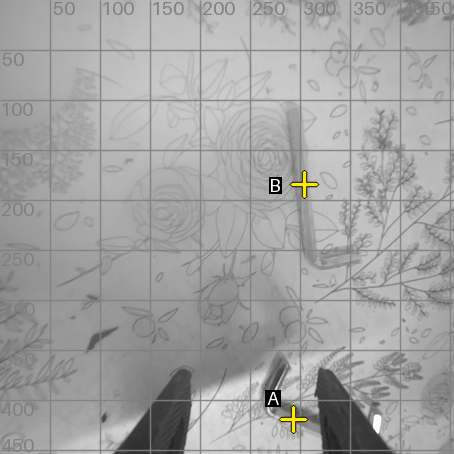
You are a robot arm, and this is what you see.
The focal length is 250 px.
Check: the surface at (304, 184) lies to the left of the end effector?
no
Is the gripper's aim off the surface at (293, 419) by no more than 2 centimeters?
no
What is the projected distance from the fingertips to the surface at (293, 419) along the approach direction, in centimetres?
0.9 centimeters
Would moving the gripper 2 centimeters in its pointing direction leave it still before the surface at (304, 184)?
yes
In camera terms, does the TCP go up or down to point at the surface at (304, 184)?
up
